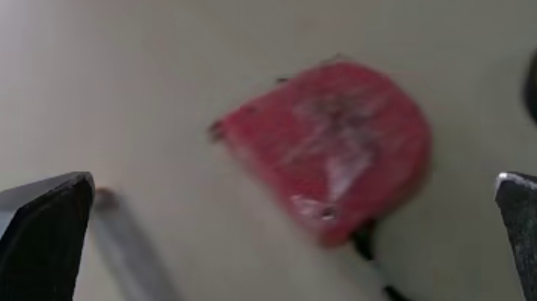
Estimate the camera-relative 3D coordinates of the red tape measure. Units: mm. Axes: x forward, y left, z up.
189, -28, 0

